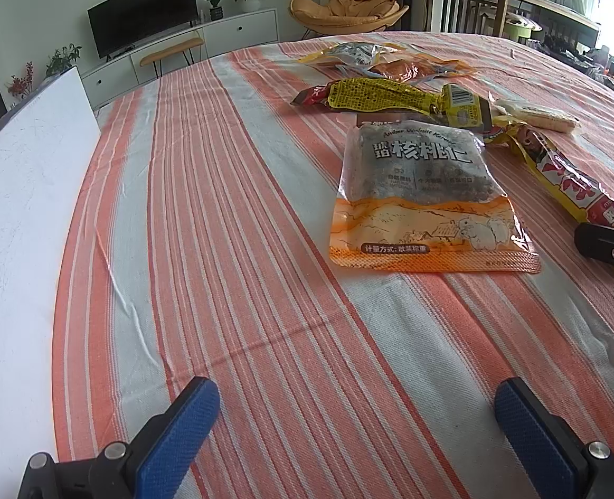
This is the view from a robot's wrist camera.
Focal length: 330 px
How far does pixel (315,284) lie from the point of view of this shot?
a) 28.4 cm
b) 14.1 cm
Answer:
b)
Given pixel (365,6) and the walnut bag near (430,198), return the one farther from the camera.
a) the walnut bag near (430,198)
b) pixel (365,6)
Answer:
b)
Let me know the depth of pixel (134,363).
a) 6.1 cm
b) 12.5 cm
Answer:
b)
